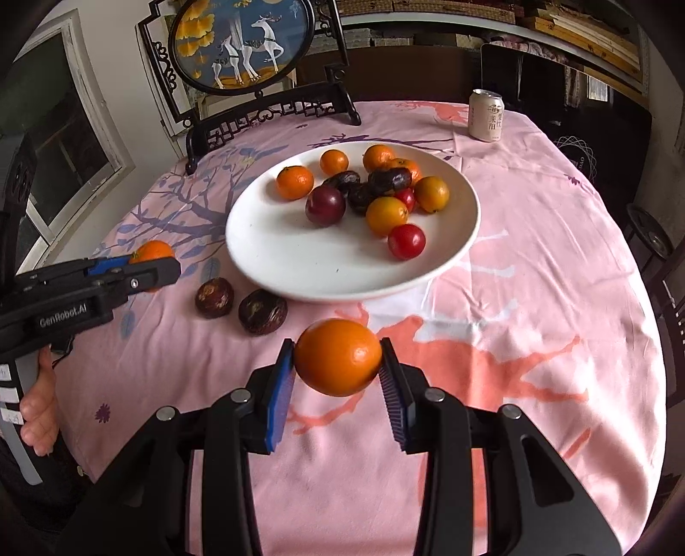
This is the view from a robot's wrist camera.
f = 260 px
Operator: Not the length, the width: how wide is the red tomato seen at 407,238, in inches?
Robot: 1.2
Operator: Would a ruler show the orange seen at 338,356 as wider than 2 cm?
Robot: yes
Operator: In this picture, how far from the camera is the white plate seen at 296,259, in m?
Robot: 0.242
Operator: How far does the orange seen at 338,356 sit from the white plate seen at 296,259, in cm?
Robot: 15.6
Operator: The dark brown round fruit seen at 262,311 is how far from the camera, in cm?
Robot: 19.7
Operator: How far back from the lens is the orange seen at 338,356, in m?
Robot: 0.099
